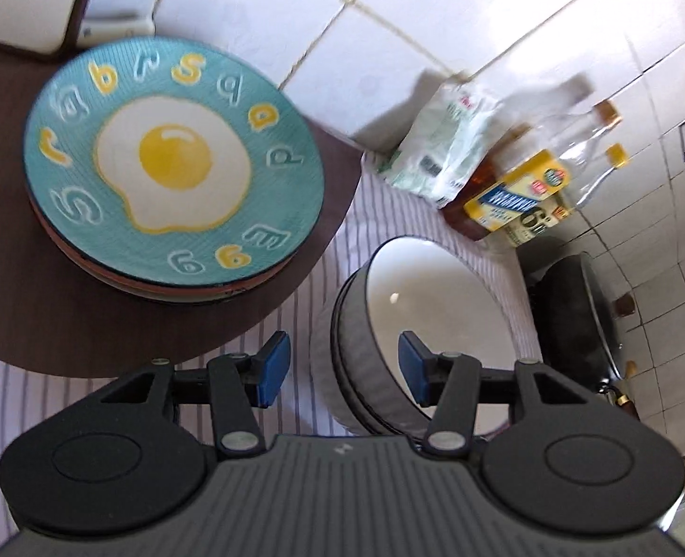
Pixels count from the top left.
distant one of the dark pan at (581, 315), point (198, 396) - The dark pan at (581, 315)
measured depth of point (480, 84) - 306 mm
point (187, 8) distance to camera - 216 mm
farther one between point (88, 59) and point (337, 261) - Point (337, 261)
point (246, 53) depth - 269 mm
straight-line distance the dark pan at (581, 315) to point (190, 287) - 525 mm
